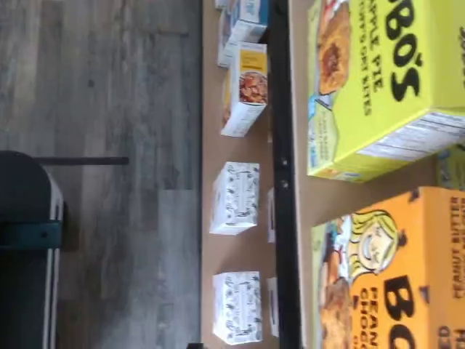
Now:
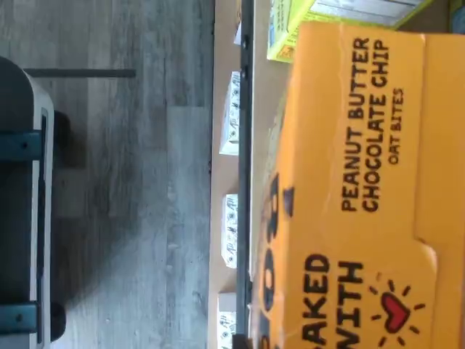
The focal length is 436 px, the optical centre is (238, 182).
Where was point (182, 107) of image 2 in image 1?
[171, 190]
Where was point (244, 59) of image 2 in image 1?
[285, 173]
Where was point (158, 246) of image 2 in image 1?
[148, 327]
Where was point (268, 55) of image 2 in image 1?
[308, 172]
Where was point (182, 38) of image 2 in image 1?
[171, 129]
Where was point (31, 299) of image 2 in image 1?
out of view
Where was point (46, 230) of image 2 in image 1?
[54, 315]
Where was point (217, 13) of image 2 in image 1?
[205, 109]
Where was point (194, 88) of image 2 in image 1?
[183, 173]
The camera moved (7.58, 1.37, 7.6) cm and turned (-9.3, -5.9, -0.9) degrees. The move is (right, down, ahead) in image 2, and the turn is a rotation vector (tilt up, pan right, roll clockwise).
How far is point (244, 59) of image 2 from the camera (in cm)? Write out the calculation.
Same point in image 1: (285, 173)
Lens distortion: small
Corrected for the turn = (285, 173) rotated by (9.3, 5.9, 0.9) degrees = (333, 102)
Shift in x = 333 − 244 = 89 px
Pixels from centre = 333 − 238 = 95 px
Depth = (focal length × move right − pixels from centre × move ahead) ÷ shift = (436 × 7.58 − 95 × 7.6) ÷ 89 = (3304.88 − 722) ÷ 89 = 2582.88 ÷ 89 = 29.0 cm
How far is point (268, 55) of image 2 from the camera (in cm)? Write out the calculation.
Same point in image 1: (308, 172)
Lens distortion: small
Corrected for the turn = (308, 172) rotated by (9.3, 5.9, 0.9) degrees = (357, 101)
Shift in x = 357 − 268 = 89 px
Pixels from centre = 357 − 238 = 119 px
Depth = (focal length × move right − pixels from centre × move ahead) ÷ shift = (436 × 7.58 − 119 × 7.6) ÷ 89 = (3304.88 − 904.4) ÷ 89 = 2400.48 ÷ 89 = 27.0 cm
